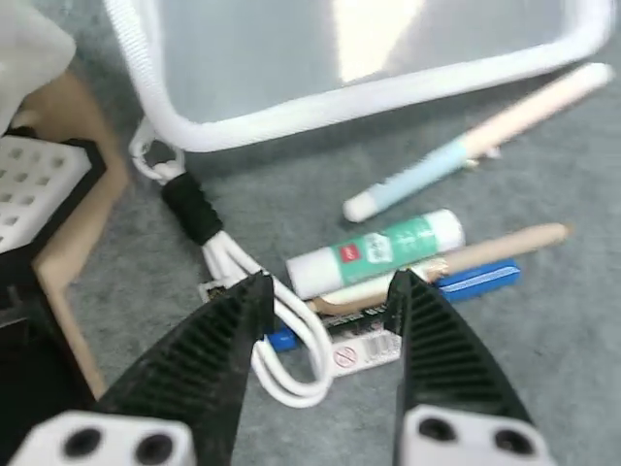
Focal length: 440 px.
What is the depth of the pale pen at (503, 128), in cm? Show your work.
Real span ≈ 15.0 cm
Endpoints: (348, 218), (610, 67)
Span in the image = √((610 − 348)² + (218 − 67)²) = 302 px
Distance = focal length × real span ÷ span in the image = 440 × 15.0 ÷ 302 = 21.9 cm
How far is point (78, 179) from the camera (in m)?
0.20
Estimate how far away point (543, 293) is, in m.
0.23
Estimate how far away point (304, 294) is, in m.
0.21
